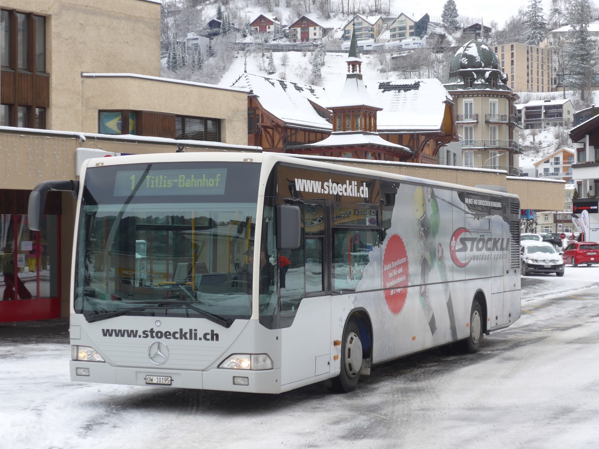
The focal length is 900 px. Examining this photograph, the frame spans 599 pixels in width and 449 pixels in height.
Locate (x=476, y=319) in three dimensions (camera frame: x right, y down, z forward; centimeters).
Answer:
(313, 168, 1588)

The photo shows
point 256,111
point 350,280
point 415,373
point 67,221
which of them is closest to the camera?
point 350,280

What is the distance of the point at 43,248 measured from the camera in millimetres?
20977

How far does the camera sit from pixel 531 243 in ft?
141

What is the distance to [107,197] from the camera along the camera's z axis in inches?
393

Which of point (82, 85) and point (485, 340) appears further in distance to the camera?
point (82, 85)

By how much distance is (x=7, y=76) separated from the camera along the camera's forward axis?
24339 millimetres

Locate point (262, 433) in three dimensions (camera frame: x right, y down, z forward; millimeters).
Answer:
(-359, 2036, 8747)

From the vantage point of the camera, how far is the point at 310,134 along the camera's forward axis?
59.5m

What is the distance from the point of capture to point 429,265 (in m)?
13.6

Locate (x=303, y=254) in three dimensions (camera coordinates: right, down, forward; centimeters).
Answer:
(5, 34, 1008)

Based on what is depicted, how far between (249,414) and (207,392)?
5.37 feet

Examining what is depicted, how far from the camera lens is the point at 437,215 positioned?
1405cm

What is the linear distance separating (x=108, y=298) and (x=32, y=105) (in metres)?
16.3

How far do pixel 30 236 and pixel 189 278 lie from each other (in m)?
12.5

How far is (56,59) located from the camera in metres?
25.2

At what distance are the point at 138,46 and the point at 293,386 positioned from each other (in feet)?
66.1

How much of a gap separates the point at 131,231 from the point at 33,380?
3702 mm

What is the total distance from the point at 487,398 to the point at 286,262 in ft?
10.3

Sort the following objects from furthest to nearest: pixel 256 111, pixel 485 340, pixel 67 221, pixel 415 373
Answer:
1. pixel 256 111
2. pixel 67 221
3. pixel 485 340
4. pixel 415 373

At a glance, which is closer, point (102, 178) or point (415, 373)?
point (102, 178)

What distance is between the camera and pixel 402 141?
63.1 metres
